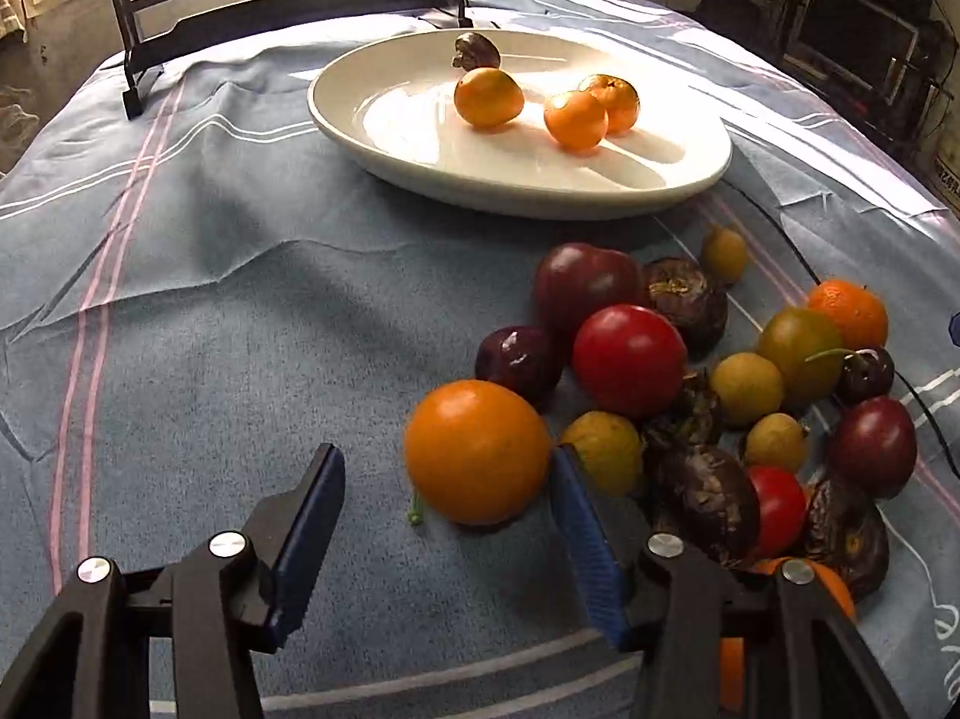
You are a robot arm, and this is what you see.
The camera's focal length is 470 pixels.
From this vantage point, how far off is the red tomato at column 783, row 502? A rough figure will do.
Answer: 10cm
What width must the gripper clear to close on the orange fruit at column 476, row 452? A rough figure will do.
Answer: 4cm
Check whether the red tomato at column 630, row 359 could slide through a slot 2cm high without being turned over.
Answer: no
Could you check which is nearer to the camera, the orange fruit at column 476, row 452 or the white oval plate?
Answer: the orange fruit
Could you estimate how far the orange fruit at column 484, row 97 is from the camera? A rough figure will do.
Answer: 24cm
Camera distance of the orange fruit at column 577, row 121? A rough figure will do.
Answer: 23cm
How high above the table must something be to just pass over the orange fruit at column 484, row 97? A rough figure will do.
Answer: 4cm
